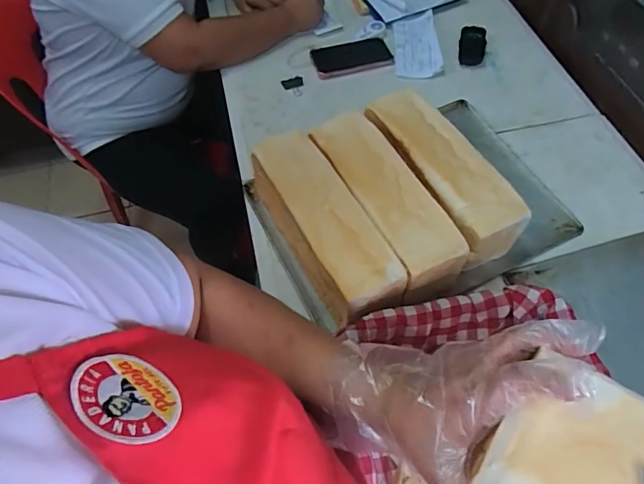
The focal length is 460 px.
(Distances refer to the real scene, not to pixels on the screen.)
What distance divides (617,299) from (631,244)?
9.4 centimetres

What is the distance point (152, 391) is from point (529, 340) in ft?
0.804

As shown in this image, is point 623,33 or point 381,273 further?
point 623,33

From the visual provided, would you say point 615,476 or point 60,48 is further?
point 60,48

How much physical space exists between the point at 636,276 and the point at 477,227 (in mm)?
283

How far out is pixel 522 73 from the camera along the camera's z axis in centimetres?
91.2

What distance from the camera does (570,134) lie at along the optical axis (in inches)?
32.60

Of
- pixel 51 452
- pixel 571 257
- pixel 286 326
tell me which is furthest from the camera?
pixel 571 257

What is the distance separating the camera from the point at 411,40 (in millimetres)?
966

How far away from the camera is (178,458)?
0.209 m

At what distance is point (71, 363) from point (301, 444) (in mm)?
136

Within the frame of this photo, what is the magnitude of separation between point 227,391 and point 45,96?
3.080 ft

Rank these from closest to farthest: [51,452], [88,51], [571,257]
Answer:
1. [51,452]
2. [571,257]
3. [88,51]

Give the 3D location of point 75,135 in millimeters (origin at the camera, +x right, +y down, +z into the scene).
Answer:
(-537, -231, 996)

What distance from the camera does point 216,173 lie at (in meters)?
1.100

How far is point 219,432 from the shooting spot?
0.235m

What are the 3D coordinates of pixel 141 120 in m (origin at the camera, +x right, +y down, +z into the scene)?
(-0.392, -0.264, 0.994)

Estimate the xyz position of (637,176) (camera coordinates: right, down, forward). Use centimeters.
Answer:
(52.6, -10.8, 76.3)

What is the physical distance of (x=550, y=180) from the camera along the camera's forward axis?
78.5 cm

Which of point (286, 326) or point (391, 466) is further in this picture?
point (391, 466)

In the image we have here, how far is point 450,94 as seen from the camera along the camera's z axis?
0.905 metres

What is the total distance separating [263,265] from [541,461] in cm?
46.6

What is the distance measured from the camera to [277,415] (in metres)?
0.267
